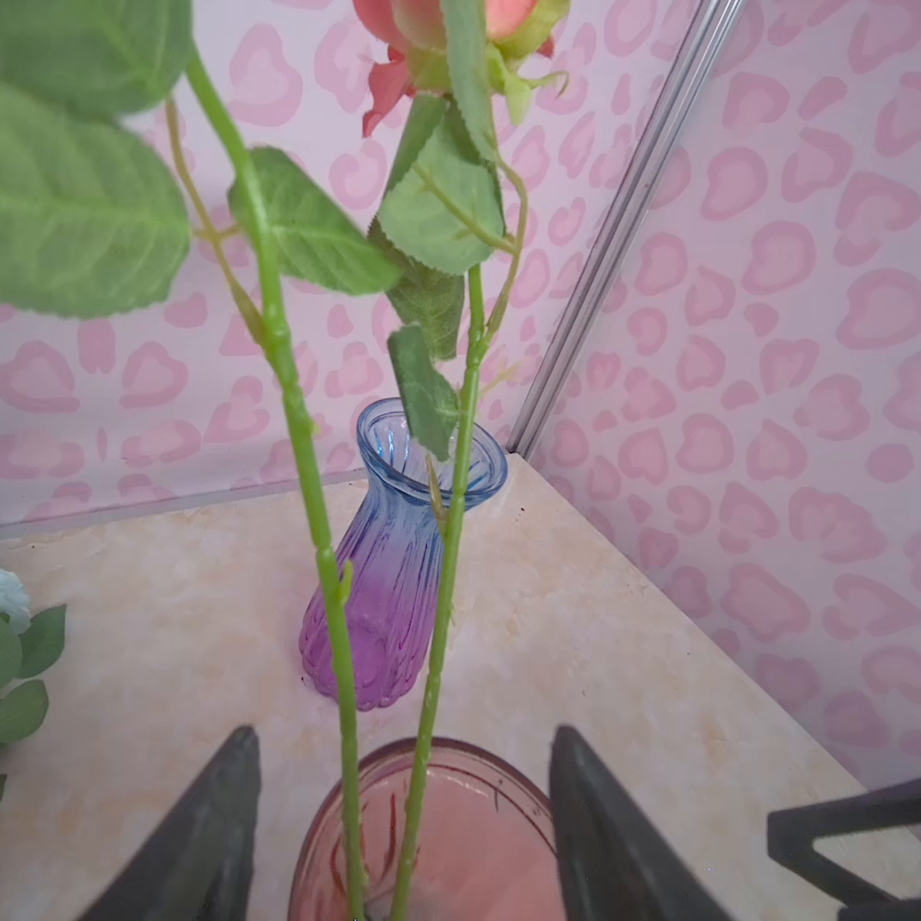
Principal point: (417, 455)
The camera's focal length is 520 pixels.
(1) Find the displacement vector from the gripper fingertips to the pink vase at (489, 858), in mm, with components along the camera axes, x right, y down, z forward.
Solution: (32, 80, 86)
